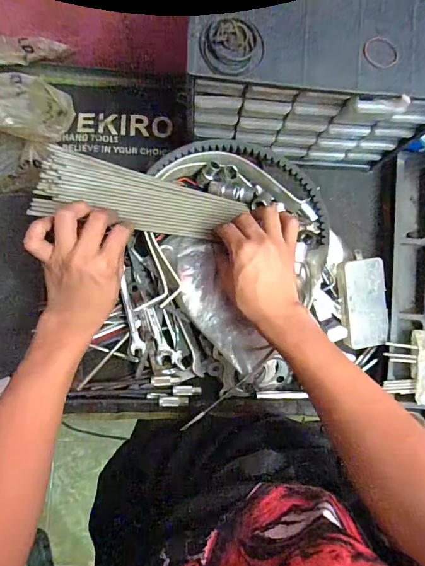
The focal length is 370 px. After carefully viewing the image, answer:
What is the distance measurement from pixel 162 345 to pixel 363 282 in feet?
1.004

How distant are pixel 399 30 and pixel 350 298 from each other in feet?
1.054

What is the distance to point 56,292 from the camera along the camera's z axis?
0.386m

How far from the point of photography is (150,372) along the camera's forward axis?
534 millimetres

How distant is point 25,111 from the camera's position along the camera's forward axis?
47.2cm

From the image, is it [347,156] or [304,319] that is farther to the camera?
[347,156]

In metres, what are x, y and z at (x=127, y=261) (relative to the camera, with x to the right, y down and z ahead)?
(-0.111, -0.028, 0.482)

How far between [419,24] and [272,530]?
0.503 m

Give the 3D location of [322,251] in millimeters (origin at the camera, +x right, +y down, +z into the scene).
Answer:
(149, -43, 501)

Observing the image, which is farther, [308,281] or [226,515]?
[308,281]

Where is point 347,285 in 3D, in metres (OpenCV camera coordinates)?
(0.194, 0.004, 0.535)

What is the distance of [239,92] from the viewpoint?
1.302 ft

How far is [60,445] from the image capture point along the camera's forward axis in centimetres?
123.1

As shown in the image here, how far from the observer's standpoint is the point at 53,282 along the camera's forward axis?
38.4cm

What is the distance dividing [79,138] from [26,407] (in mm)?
387

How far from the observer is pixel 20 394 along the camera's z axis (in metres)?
0.350

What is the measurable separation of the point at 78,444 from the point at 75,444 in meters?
0.011

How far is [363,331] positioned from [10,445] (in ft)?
1.506

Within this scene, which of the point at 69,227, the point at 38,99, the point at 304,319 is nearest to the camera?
the point at 69,227

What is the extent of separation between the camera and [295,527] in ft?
0.975

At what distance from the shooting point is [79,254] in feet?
1.196

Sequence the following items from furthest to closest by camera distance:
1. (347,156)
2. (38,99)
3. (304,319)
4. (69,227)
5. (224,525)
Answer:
(347,156), (38,99), (304,319), (69,227), (224,525)
